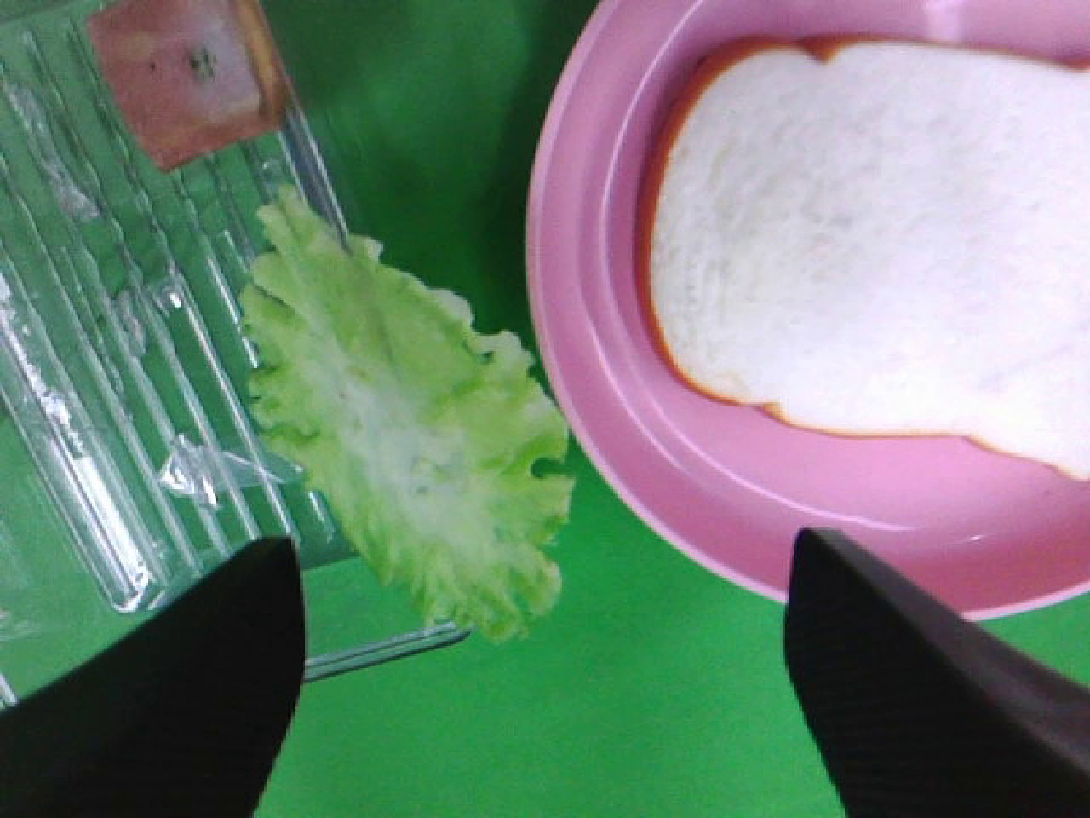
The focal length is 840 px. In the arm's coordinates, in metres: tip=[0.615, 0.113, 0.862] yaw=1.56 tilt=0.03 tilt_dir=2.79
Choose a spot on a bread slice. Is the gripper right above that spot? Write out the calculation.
Bread slice: at (864, 259)
Where the gripper would land: (534, 441)
Gap right in the image ≈ 0.082 m
Gap up in the image ≈ 0.030 m
Image right, in the arm's axes = (cos(yaw), sin(yaw)) = (cos(1.56), sin(1.56)) = (0.011, 1.000)
Image up, in the arm's axes = (-sin(yaw), cos(yaw)) = (-1.000, 0.011)
Move = gap right × image right + gap up × image up = 0.082 × (0.011, 1.000) + 0.030 × (-1.000, 0.011) = (-0.029, 0.082) m
Target = tip + move = (0.615, 0.113) + (-0.029, 0.082) = (0.586, 0.195) m
Distance to move = √((-0.029)² + 0.082²) = 0.087 m
Lined up (within 0.02 m)? 0.087 ≥ 0.02, so no
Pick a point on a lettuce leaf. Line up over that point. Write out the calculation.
Lettuce leaf: at (418, 421)
Where the gripper would land: (534, 441)
Gap right in the image ≈ -0.026 m
Gap up in the image ≈ -0.001 m
Image right, in the arm's axes = (cos(yaw), sin(yaw)) = (cos(1.56), sin(1.56)) = (0.011, 1.000)
Image up, in the arm's axes = (-sin(yaw), cos(yaw)) = (-1.000, 0.011)
Move = gap right × image right + gap up × image up = -0.026 × (0.011, 1.000) + (-0.001) × (-1.000, 0.011) = (0.001, -0.026) m
Target = tip + move = (0.615, 0.113) + (0.001, -0.026) = (0.616, 0.087) m
Distance to move = √(0.001² + (-0.026)²) = 0.026 m
Lined up already (within 0.02 m)? 0.026 ≥ 0.02, so no
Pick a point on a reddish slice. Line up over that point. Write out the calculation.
Reddish slice: at (191, 67)
Where the gripper would land: (534, 441)
Gap right in the image ≈ -0.089 m
Gap up in the image ≈ 0.070 m
Image right, in the arm's axes = (cos(yaw), sin(yaw)) = (cos(1.56), sin(1.56)) = (0.011, 1.000)
Image up, in the arm's axes = (-sin(yaw), cos(yaw)) = (-1.000, 0.011)
Move = gap right × image right + gap up × image up = -0.089 × (0.011, 1.000) + 0.070 × (-1.000, 0.011) = (-0.071, -0.088) m
Target = tip + move = (0.615, 0.113) + (-0.071, -0.088) = (0.544, 0.025) m
Distance to move = √((-0.071)² + (-0.088)²) = 0.113 m
Lined up already (within 0.02 m)? 0.113 ≥ 0.02, so no
